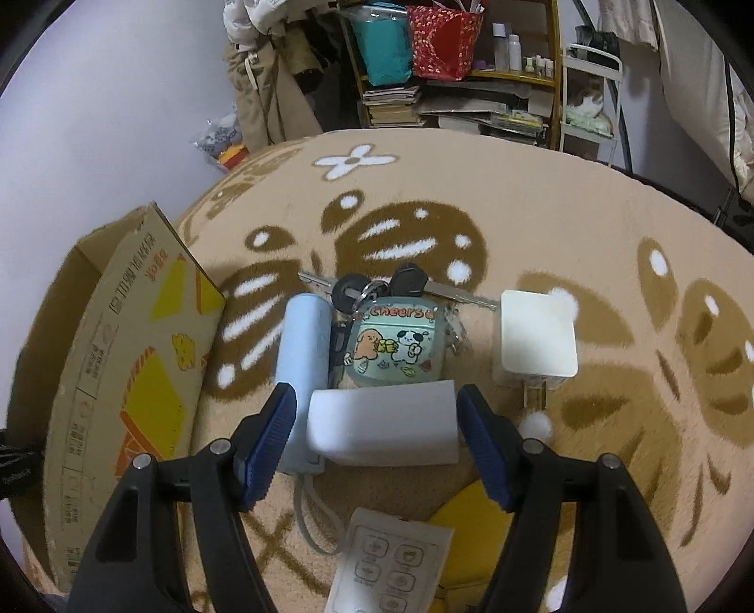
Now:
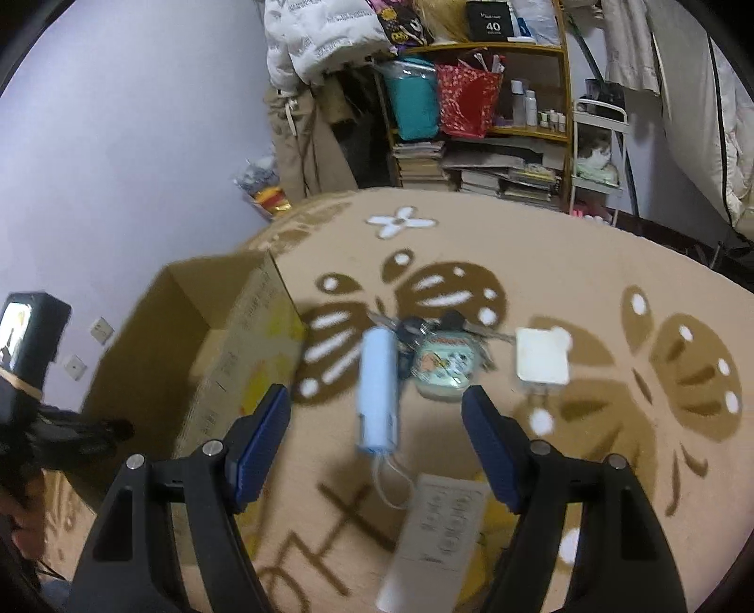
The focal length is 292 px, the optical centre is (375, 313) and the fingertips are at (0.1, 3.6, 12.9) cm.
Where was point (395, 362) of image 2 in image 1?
[326, 342]
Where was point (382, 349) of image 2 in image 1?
[303, 326]
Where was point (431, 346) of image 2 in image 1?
[374, 320]
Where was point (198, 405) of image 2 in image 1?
[54, 419]
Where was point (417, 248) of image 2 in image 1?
[370, 188]
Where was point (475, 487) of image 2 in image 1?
[427, 535]
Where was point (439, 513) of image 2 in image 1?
[378, 565]
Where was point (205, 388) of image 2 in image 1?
[61, 397]
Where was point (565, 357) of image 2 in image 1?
[573, 333]
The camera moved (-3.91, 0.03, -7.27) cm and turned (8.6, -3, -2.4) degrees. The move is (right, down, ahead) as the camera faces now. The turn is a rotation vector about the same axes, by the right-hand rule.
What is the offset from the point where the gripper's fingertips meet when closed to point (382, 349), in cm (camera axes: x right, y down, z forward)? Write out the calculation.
Same point in image 1: (303, 326)
Lens distortion: small
Corrected for the turn = (303, 326) rotated by (-8.6, 3, 2.4) degrees = (317, 367)
Disparity in x = 317 − 382 = -65 px
Pixels from centre = 317 − 375 = -58 px
Depth = (focal length × move right − pixels from centre × move ahead) / disparity = (292 × (-3.91) − (-58) × (-7.27)) / (-65) = (-1141.72 − 421.66) / (-65) = -1563.38 / (-65) = 24.1 cm
Right of the camera = (x − centre x) × depth / focal length = (382 − 375) × 24.1 / 292 = 0.6 cm
Down from the camera = (y − centre y) × depth / focal length = (349 − 313) × 24.1 / 292 = 3.0 cm
From the fingertips = (right, down, depth) − fingertips = (0.6, 3.0, 24.1) − (0.1, 3.6, 12.9) = (0.5, -0.6, 11.2) cm
Would closing now pinch that exact spot? no
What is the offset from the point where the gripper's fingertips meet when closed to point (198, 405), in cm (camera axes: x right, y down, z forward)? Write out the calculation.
Same point in image 1: (54, 419)
Lens distortion: too large to triangulate
Estimated depth ≈ 13.1 cm
Right of the camera ≈ -9.6 cm
Down from the camera ≈ 5.0 cm
From the fingertips = (right, down, depth) − fingertips = (-9.6, 5.0, 13.1) − (0.1, 3.6, 12.9) = (-9.7, 1.4, 0.2) cm
Would closing now pinch that exact spot? no
